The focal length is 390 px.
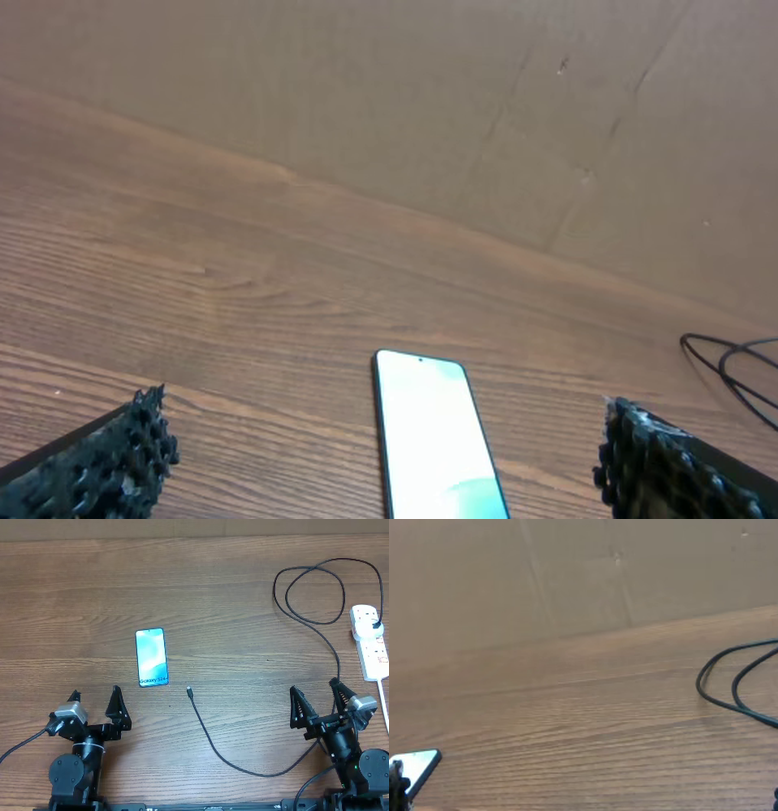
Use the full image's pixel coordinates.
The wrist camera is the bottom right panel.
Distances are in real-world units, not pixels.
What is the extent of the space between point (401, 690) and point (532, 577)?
0.32 m

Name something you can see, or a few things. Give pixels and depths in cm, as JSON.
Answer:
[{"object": "brown cardboard wall", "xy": [574, 523], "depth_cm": 59.9}]

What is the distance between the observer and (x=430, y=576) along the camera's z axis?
739 millimetres

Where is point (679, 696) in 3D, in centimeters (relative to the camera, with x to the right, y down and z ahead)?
(10.9, 3.5, 44.0)

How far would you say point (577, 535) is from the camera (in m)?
0.61

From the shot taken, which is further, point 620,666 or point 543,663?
point 543,663

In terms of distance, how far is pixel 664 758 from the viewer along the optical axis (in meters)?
0.36

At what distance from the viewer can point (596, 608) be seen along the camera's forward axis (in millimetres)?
660

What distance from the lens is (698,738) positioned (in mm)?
374

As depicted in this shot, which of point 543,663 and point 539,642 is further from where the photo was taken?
point 539,642

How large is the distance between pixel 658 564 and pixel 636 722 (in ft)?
0.91

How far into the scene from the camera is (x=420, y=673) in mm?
766

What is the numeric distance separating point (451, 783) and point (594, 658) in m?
0.26

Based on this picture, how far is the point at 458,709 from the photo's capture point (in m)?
0.58

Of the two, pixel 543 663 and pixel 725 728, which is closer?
pixel 725 728

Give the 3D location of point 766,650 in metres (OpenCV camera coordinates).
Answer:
(0.222, -0.018, 0.466)

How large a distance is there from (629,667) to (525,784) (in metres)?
0.22

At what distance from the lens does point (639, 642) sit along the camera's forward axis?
1.949 ft
